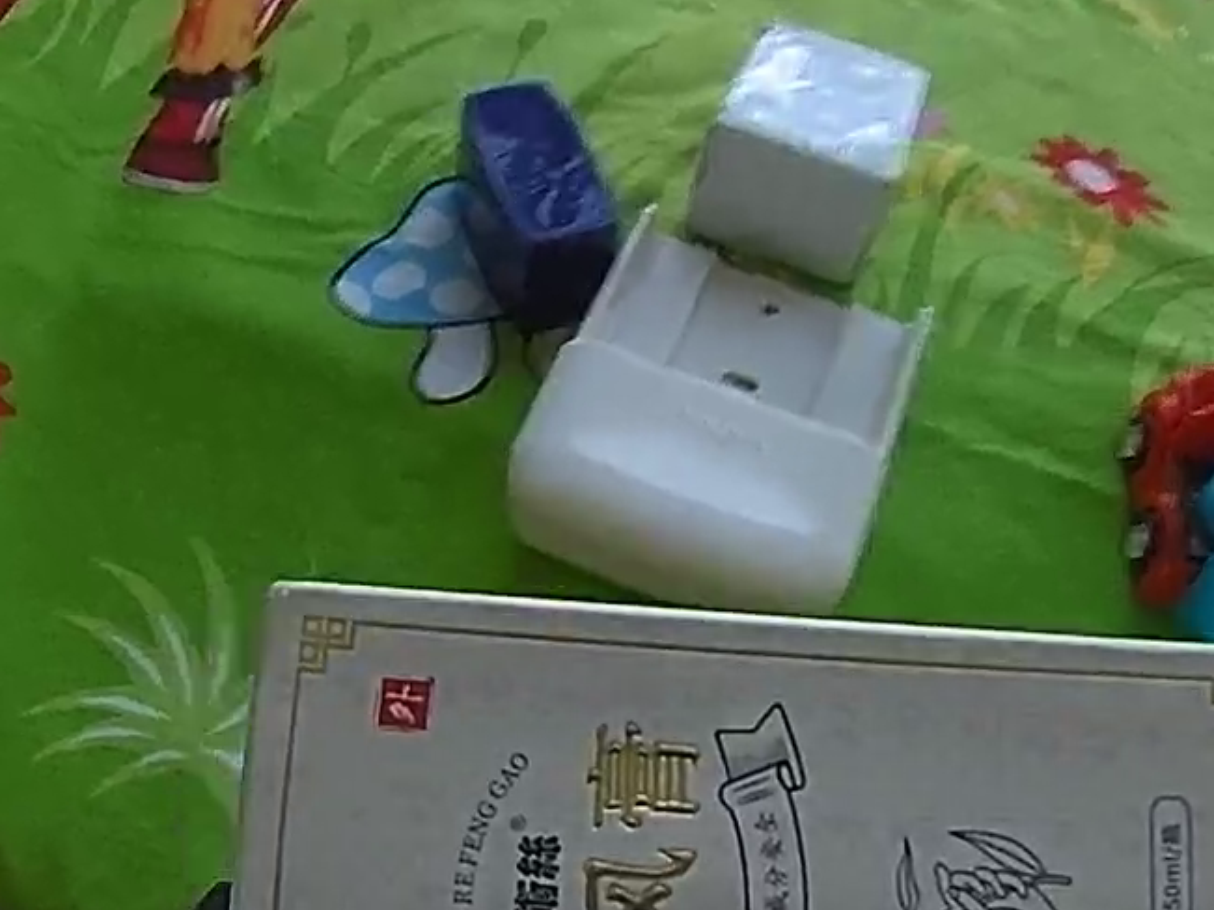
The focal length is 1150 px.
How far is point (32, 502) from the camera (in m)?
0.192
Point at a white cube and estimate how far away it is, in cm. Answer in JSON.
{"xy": [810, 151], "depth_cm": 22.7}
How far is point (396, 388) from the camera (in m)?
0.218
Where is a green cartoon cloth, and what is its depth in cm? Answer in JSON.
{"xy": [41, 431], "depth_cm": 19.9}
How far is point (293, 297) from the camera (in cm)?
22.4
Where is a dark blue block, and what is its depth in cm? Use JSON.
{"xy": [530, 198], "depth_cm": 21.7}
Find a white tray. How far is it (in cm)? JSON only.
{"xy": [722, 450], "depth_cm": 19.8}
